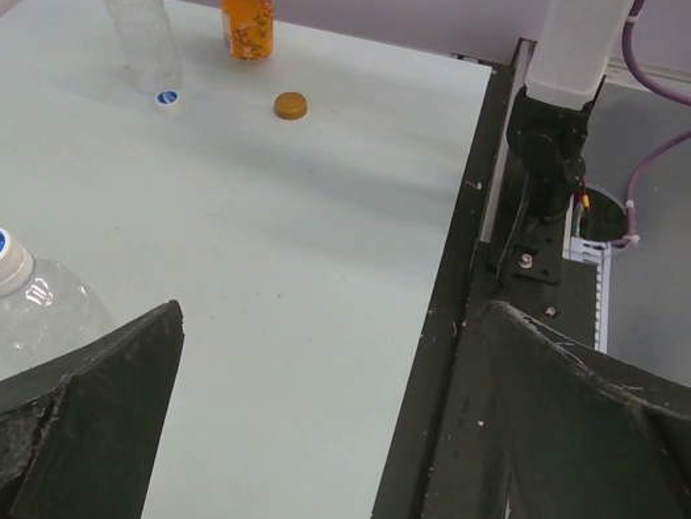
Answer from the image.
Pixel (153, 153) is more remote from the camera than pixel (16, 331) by 0.309 m.
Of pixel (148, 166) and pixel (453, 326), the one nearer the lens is pixel (453, 326).
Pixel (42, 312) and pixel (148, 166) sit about 0.328 m from each other.
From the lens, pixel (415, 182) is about 0.576 m away.
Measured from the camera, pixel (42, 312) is 0.279 m away.
